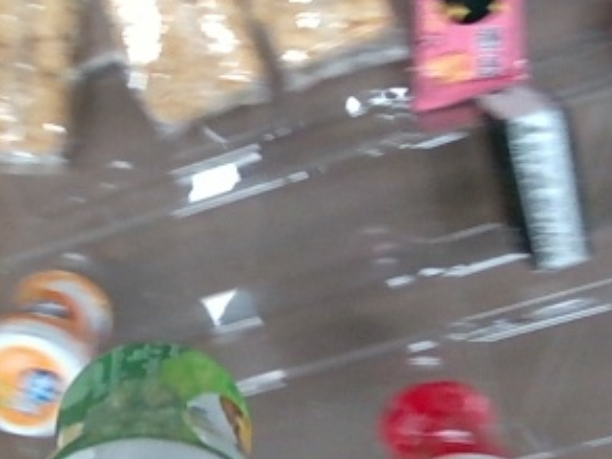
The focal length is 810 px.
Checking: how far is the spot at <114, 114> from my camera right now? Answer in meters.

About 0.489 meters from the camera.

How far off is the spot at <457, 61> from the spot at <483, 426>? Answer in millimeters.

About 184 millimeters, straight-line.

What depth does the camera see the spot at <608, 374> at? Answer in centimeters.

Approximately 56.0 centimeters.

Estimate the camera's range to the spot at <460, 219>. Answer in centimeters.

52.0 centimeters, roughly.

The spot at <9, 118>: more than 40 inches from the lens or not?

No.

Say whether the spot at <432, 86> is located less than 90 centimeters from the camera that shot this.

Yes.

